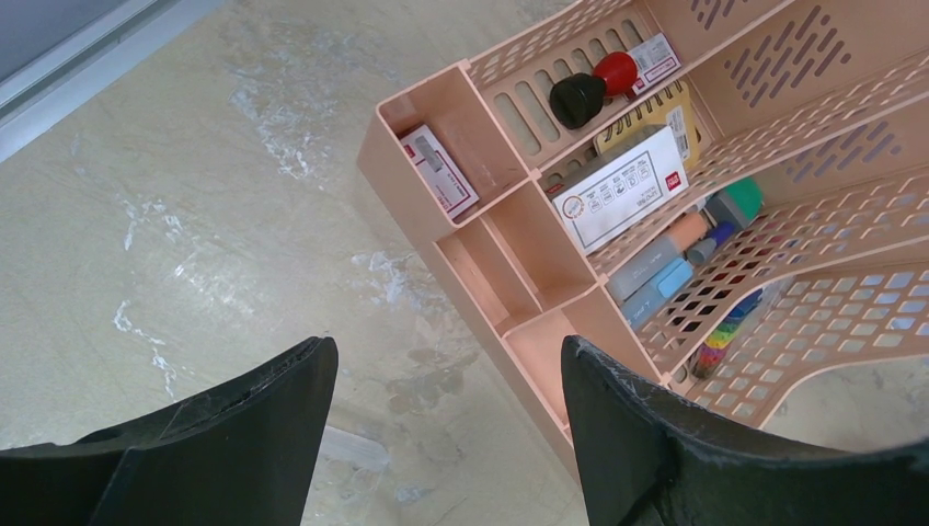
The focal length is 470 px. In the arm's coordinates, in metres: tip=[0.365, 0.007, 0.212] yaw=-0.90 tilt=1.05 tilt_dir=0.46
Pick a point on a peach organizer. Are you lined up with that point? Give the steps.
Peach organizer: pixel (804, 73)
Going straight down, the gripper lands at: (360, 350)
Offset right in the picture ≈ 0.319 m
Offset up in the picture ≈ 0.218 m
Picture right, in the arm's axes = (cos(yaw), sin(yaw)) = (cos(-0.90), sin(-0.90)) = (0.622, -0.783)
Picture up, in the arm's axes = (-sin(yaw), cos(yaw)) = (0.783, 0.622)
Move = offset right × picture right + offset up × picture up = 0.319 × (0.622, -0.783) + 0.218 × (0.783, 0.622) = (0.369, -0.114) m
New position = tip + move = (0.365, 0.007) + (0.369, -0.114) = (0.734, -0.107) m
Length of the move = √(0.369² + (-0.114)²) = 0.386 m
Lined up (within 0.02 m)? 0.386 ≥ 0.02, so no
